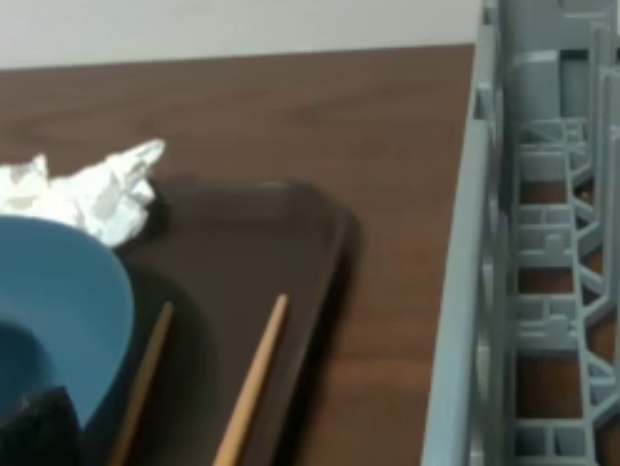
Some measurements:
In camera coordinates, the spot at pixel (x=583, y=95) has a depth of 43 cm.
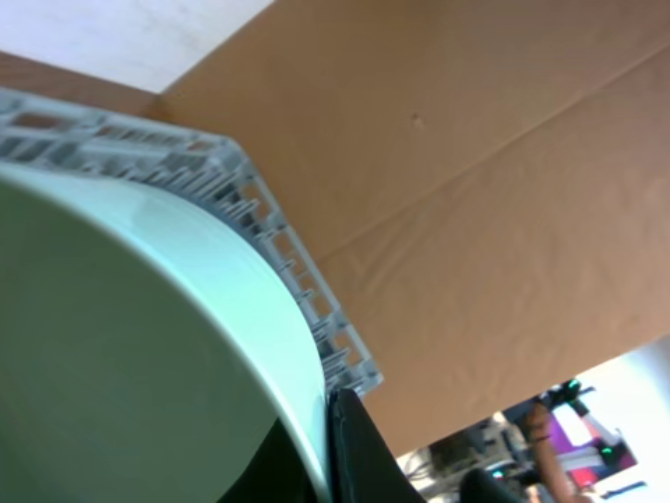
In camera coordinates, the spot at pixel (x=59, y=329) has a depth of 11 cm.
